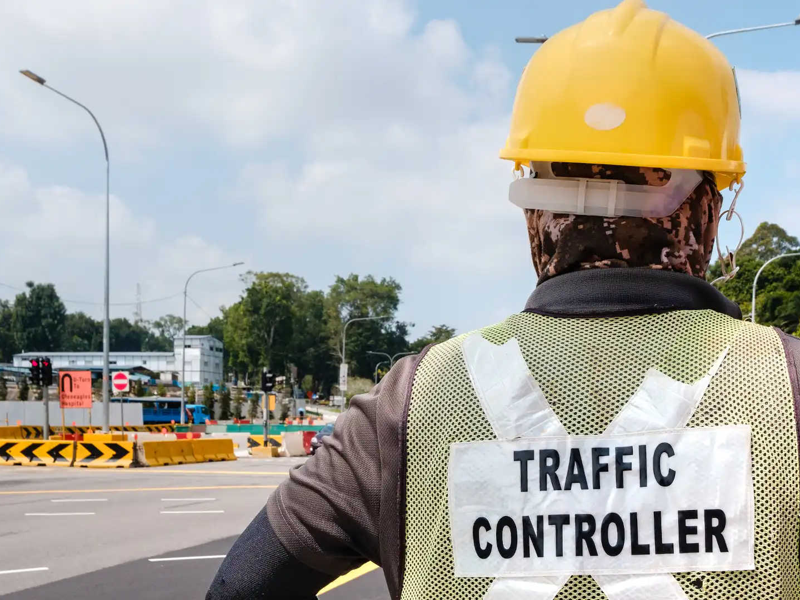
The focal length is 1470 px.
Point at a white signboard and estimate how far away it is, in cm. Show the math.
Pixel: (605, 504)
Endpoints: (451, 510), (751, 495)
Size in the image = √((751 − 451)² + (510 − 495)²) = 300 px
Actual size ≈ 28.2 cm
Distance = focal length × actual size ÷ size in the image = 1470 × 28.2 ÷ 300 = 138.2 cm
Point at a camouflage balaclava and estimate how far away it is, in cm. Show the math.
Pixel: (625, 233)
Endpoints: (529, 235), (716, 222)
Size in the image = √((716 − 529)² + (235 − 222)²) = 187 px
Actual size ≈ 18.0 cm
Distance = focal length × actual size ÷ size in the image = 1470 × 18.0 ÷ 187 = 141.5 cm
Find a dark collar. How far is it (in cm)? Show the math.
Pixel: (625, 294)
Endpoints: (529, 296), (738, 306)
Size in the image = √((738 − 529)² + (306 − 296)²) = 209 px
Actual size ≈ 19.9 cm
Distance = focal length × actual size ÷ size in the image = 1470 × 19.9 ÷ 209 = 140.0 cm
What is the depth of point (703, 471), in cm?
137.4
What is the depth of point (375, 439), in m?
1.398
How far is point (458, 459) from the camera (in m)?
1.388
